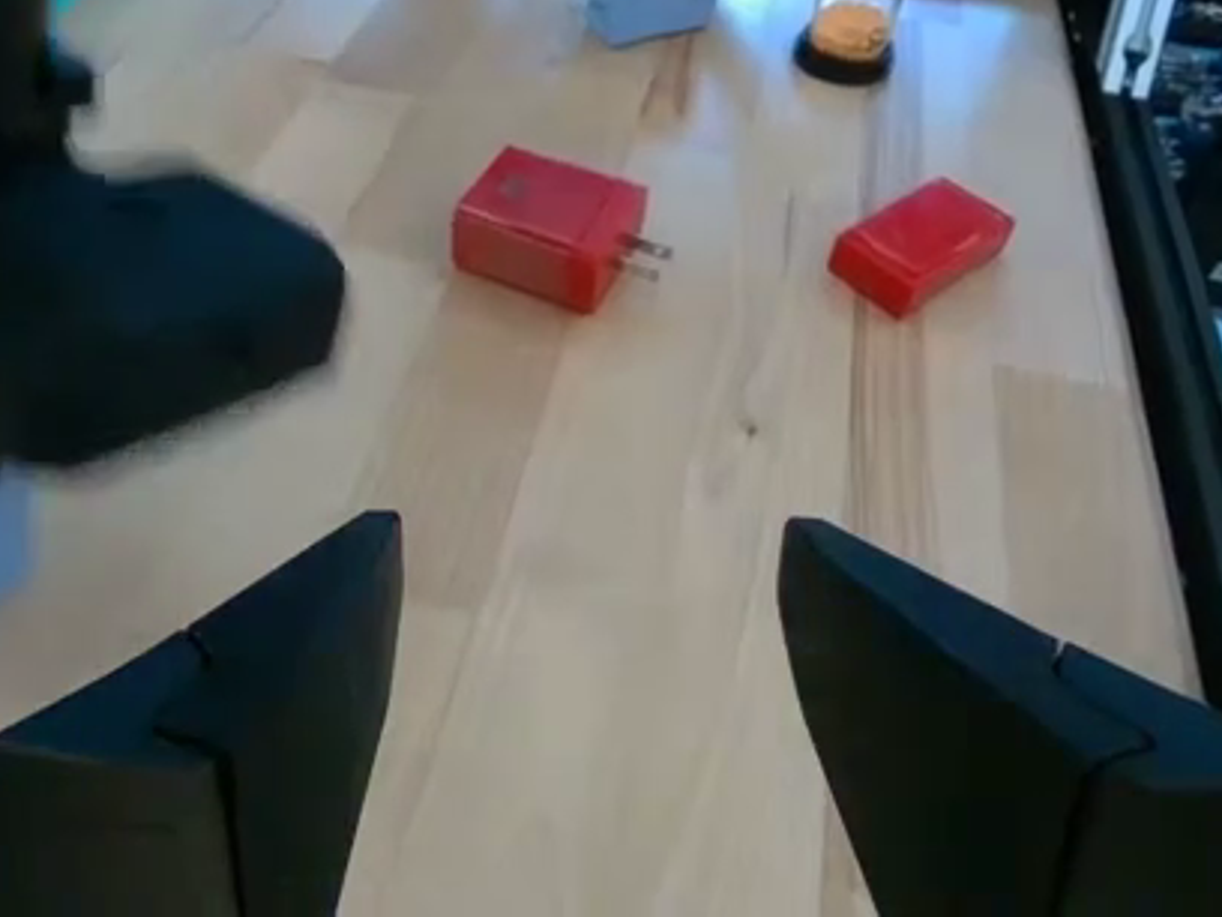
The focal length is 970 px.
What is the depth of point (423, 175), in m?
0.39
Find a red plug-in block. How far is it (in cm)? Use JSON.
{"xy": [938, 232], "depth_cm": 34.6}
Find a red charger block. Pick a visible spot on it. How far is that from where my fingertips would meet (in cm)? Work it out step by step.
Where the fingertips would meet: at (587, 557), depth ≈ 11.0 cm
Red charger block: at (552, 217), depth ≈ 32.9 cm
Forward = object depth - fingertip depth = 32.9 - 11.0 = 21.9 cm
Right of the fingertips ≈ 0.9 cm
Down from the fingertips ≈ -7.7 cm
Distance = √(forward² + right² + down²) = √(21.9² + 0.9² + (-7.7)²) = 23.2 cm
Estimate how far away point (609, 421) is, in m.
0.31
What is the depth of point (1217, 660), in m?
0.26
